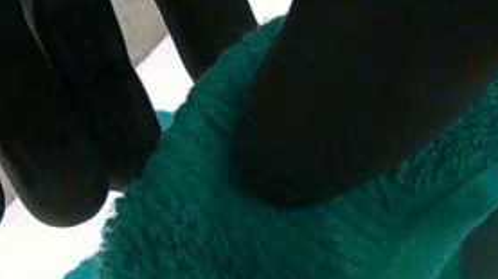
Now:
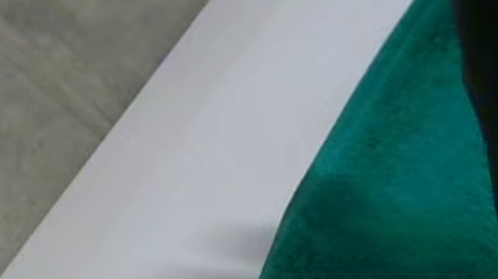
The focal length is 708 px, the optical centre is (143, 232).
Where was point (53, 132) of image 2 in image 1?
[139, 9]
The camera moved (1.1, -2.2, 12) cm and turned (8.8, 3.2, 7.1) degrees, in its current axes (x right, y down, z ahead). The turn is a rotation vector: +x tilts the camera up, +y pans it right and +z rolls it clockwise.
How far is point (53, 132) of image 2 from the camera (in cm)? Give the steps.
In image 1: (139, 9)
Lens distortion: small
Without the rotation = (139, 9) rotated by (-8.8, -3.2, -7.1) degrees = (80, 128)
Shift in x = 80 - 53 = 27 px
Pixels from centre = 80 - 143 = -63 px
Depth = (focal length * move right - pixels from centre * move ahead) / shift = (708 * 1.1 - (-63) * 12) / 27 = (778.8 - (-756)) / 27 = 1534.8 / 27 = 56.8 cm
